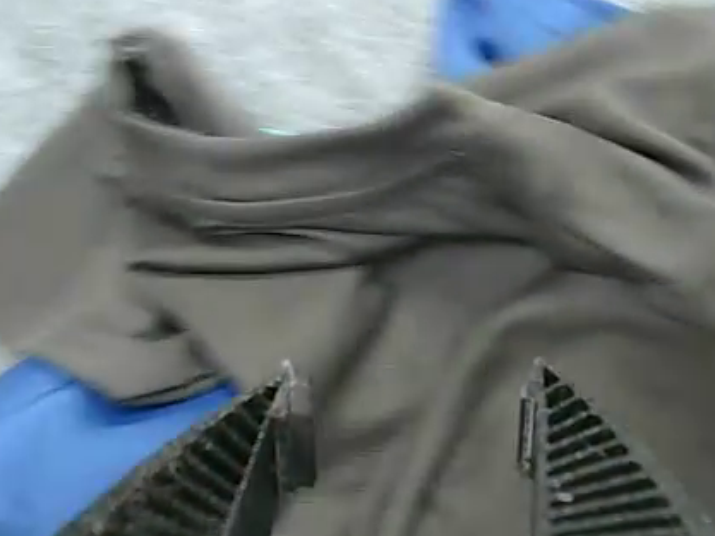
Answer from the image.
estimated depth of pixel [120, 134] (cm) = 25.9
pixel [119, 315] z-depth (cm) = 25.4
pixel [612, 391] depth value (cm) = 25.0
